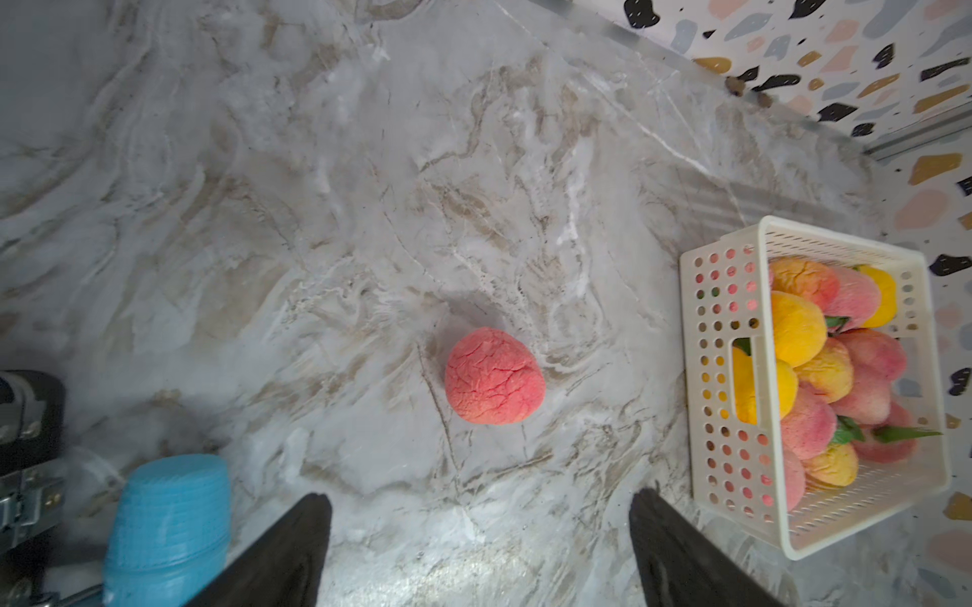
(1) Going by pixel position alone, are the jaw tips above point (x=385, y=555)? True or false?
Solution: True.
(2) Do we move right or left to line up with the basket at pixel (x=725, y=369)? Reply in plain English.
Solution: right
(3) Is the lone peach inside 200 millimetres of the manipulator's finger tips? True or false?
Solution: true
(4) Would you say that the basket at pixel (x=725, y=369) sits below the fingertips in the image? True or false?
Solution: False.
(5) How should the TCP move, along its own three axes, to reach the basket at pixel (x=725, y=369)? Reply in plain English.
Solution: You'd move 213 millimetres to the right, 84 millimetres down and 181 millimetres forward.
